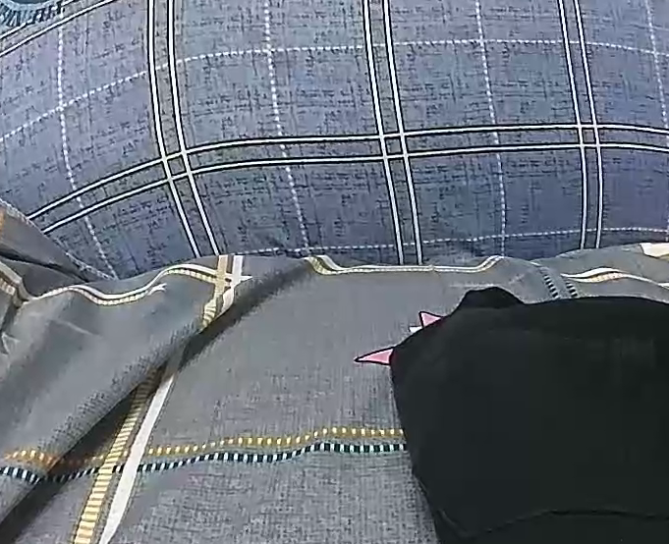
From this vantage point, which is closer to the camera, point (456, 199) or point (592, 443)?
point (592, 443)

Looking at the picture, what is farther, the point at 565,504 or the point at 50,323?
the point at 50,323

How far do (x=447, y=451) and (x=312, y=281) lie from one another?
238 mm

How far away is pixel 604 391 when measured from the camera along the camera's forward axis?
174 millimetres

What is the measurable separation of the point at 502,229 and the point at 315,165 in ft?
0.50

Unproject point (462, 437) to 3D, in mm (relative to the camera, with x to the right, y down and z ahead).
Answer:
(38, 48, 170)

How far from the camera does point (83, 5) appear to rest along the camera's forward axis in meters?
0.41

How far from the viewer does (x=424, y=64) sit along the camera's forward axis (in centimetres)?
42.7

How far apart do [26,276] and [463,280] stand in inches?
11.66

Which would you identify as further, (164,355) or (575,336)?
(164,355)

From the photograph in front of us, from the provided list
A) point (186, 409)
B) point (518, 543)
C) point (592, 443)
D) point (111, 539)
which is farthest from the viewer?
point (186, 409)

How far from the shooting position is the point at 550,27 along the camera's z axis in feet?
1.41

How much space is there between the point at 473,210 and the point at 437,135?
2.53 inches

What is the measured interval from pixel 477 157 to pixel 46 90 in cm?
32.3

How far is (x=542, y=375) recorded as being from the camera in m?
0.18

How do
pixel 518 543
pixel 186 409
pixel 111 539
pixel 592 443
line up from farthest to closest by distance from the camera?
1. pixel 186 409
2. pixel 111 539
3. pixel 592 443
4. pixel 518 543

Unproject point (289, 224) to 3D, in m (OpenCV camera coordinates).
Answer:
(-0.033, -0.036, 0.446)

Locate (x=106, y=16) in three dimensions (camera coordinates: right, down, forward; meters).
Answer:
(-0.166, -0.200, 0.407)

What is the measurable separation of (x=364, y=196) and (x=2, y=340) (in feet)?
0.87

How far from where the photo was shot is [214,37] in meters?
0.41

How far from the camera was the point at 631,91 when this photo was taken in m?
0.44

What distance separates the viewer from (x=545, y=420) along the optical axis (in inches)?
6.51

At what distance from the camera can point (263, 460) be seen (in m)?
0.23
